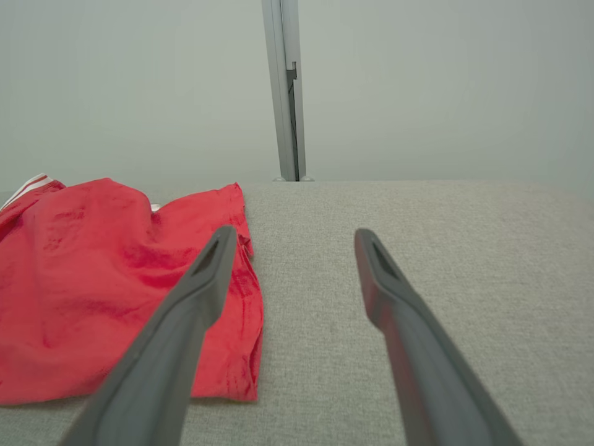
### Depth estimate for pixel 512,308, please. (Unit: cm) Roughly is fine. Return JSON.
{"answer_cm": 22}

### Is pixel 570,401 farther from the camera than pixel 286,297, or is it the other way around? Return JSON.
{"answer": "pixel 286,297"}

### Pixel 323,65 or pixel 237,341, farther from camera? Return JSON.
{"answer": "pixel 323,65"}

